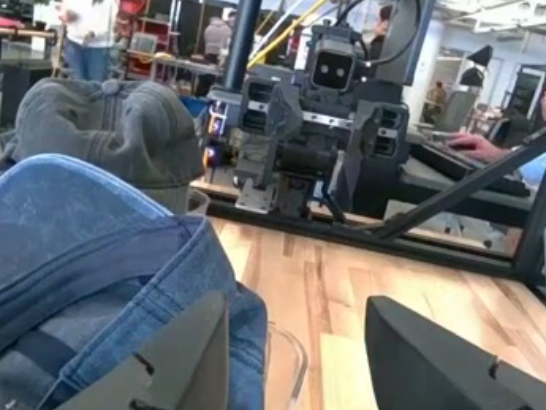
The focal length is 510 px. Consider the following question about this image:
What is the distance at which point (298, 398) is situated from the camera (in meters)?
0.395

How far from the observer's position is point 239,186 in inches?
33.89

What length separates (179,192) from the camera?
0.484 meters

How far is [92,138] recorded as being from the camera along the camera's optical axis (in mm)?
431

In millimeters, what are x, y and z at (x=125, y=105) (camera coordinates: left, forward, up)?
(140, 484, 94)

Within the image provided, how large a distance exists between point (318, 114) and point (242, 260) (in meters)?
0.198

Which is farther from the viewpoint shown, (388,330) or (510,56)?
(510,56)

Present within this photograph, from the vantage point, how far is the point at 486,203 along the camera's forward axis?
1020mm

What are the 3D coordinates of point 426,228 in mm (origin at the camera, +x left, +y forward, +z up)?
(-267, 903, -42)

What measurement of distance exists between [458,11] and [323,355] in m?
3.999

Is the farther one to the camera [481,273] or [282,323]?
[481,273]

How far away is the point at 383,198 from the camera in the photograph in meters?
1.079

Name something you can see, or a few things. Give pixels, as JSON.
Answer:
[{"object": "blue denim hat", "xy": [32, 309]}]

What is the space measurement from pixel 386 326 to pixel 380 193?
100.8 centimetres

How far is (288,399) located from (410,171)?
2.596 ft

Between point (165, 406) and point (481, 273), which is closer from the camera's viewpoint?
point (165, 406)

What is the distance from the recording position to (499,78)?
151.61 inches

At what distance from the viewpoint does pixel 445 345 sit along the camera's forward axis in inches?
3.16
